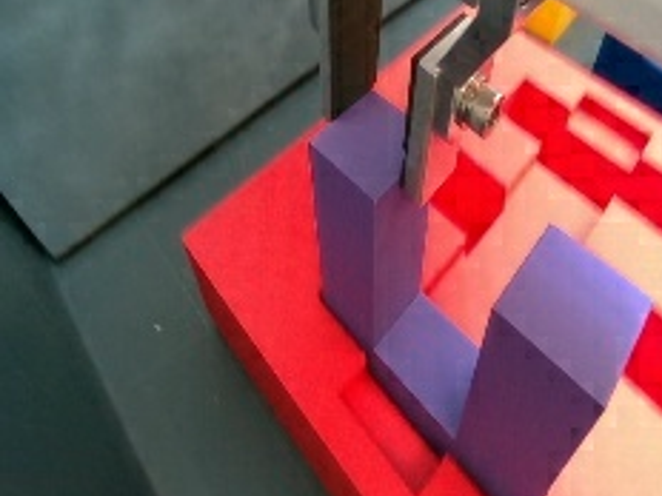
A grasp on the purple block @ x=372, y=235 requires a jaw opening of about 4.0 cm.
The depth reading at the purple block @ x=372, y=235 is 14.4 cm.
